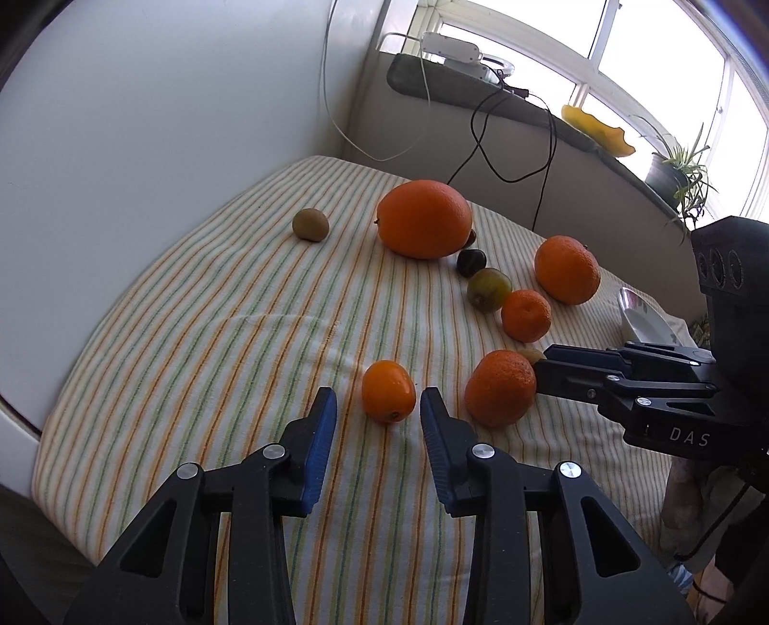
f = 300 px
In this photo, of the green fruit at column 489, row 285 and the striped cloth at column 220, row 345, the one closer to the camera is the striped cloth.
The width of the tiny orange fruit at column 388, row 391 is 2.2 centimeters.
